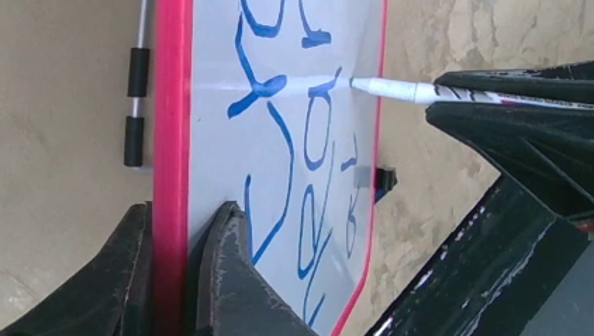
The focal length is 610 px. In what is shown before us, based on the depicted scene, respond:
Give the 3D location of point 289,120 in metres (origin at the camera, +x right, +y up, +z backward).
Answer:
(-0.003, 0.015, -0.187)

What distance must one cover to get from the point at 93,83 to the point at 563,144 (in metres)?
0.220

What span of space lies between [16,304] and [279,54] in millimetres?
221

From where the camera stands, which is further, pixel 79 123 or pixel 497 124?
pixel 79 123

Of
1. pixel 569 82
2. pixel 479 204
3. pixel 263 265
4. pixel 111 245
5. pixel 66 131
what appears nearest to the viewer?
pixel 111 245

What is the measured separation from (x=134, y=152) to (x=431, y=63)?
21.8cm

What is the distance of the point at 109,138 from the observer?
0.315 metres

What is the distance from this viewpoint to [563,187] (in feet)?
0.925

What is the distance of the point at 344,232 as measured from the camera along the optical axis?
0.293 meters

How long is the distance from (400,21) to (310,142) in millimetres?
217

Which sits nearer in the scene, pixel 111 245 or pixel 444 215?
pixel 111 245

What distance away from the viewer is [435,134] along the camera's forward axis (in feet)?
1.443

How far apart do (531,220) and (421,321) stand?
12.2cm

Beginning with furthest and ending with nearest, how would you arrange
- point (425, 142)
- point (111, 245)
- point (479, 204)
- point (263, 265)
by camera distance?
point (479, 204), point (425, 142), point (263, 265), point (111, 245)

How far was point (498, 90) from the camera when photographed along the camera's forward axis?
0.883 feet

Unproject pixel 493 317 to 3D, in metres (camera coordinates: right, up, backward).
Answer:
(0.148, -0.113, -0.497)

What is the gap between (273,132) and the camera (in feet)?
0.567

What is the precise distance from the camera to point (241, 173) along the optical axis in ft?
0.496

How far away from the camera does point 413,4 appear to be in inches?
16.05

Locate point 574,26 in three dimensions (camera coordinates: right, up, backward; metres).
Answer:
(0.216, 0.113, -0.499)

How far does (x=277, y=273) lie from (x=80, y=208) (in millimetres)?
166

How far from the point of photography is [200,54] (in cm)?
12.0
